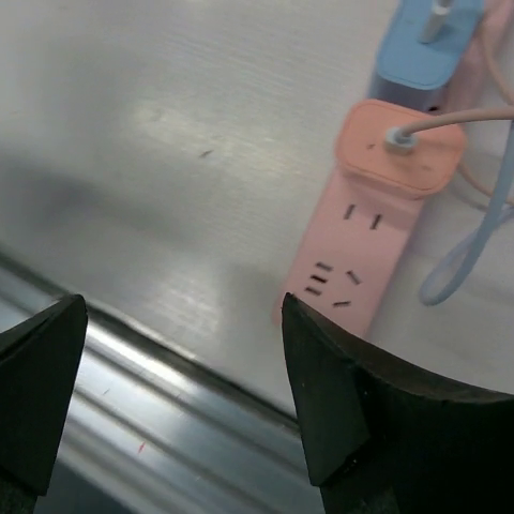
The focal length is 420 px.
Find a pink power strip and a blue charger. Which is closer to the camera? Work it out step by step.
Pink power strip: at (363, 222), depth ≈ 19.7 cm
Blue charger: at (413, 72), depth ≈ 15.4 cm
Compare the depths: 15.4 < 19.7
Answer: blue charger
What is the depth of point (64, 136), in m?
0.28
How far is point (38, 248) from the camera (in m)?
0.28
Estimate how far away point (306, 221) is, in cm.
23.2
